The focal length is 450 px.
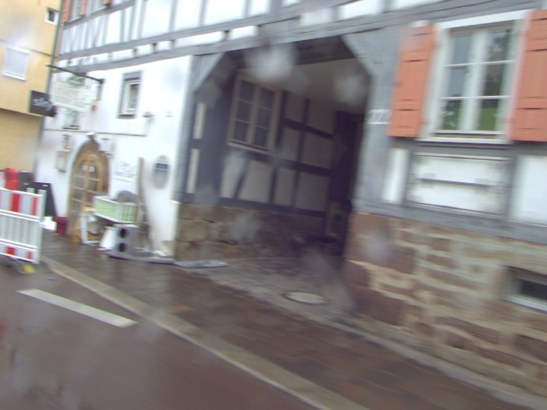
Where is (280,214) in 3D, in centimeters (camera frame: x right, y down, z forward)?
(15, 19, 950)

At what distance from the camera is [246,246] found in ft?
29.3

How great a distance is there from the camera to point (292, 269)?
28.5 ft

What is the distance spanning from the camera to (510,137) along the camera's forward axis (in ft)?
14.5

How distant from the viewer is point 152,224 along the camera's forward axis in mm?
8375

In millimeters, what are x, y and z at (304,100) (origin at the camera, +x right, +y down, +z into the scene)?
(647, -2172, 9669)

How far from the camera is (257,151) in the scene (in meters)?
9.11

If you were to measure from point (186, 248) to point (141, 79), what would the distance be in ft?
11.6

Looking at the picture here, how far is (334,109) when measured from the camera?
10.4m

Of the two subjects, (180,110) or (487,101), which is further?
(180,110)

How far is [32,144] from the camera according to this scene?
19.0 metres

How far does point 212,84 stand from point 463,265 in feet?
16.9

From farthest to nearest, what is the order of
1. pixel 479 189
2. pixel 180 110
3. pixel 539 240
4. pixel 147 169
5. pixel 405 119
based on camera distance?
pixel 147 169
pixel 180 110
pixel 405 119
pixel 479 189
pixel 539 240

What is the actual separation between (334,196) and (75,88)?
6293 mm

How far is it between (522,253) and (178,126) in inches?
228

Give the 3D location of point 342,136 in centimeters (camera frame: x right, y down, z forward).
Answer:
(160, -155, 1053)

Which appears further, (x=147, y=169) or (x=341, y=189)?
(x=341, y=189)

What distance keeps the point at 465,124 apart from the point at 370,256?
5.94 ft

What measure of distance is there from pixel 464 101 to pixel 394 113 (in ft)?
2.45

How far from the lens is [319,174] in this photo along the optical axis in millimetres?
10340

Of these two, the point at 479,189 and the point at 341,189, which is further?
the point at 341,189

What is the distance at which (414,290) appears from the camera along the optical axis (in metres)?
4.98

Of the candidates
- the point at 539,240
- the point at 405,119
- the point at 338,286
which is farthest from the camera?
the point at 338,286
